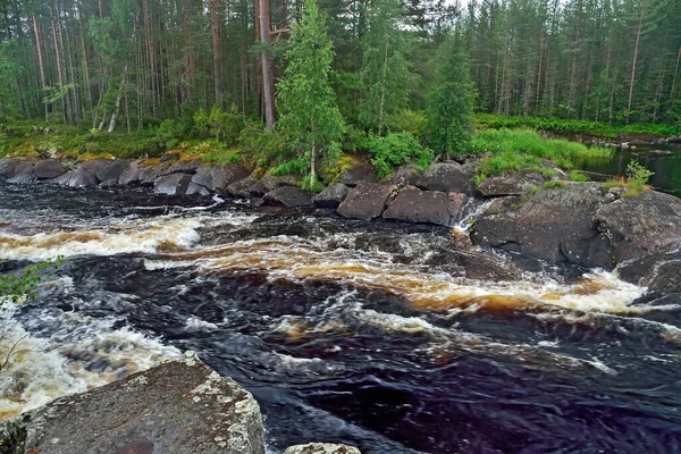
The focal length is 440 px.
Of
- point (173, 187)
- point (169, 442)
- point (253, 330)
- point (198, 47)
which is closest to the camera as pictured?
point (169, 442)

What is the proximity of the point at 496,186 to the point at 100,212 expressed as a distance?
17.6 meters

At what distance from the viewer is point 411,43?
25.5 m

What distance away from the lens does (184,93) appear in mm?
40406

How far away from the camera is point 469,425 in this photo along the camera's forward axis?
21.3ft

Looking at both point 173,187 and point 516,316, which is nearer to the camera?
point 516,316

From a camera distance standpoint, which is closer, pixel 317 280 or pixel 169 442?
pixel 169 442

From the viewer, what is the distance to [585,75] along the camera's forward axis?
6431 cm

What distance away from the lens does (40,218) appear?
1898cm

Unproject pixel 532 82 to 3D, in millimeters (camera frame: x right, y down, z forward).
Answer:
(28744, -21622, 66438)

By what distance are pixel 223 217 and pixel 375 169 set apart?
765 cm

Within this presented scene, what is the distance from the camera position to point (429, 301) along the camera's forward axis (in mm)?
10781

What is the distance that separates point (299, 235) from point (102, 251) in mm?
6591

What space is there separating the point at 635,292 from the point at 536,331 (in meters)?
3.80

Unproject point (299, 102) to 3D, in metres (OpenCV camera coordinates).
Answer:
(-1.96, -5.87, 21.02)

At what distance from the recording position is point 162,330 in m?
9.30

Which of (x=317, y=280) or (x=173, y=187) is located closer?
(x=317, y=280)

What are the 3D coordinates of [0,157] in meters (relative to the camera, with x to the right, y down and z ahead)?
(-26.33, -5.41, 34.44)

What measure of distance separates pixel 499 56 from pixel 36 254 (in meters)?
68.8

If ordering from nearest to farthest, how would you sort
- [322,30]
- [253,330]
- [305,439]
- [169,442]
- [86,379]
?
[169,442]
[305,439]
[86,379]
[253,330]
[322,30]

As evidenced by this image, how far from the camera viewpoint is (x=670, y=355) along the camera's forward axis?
8.34 m

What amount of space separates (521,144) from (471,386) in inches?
814

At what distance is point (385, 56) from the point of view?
23266mm
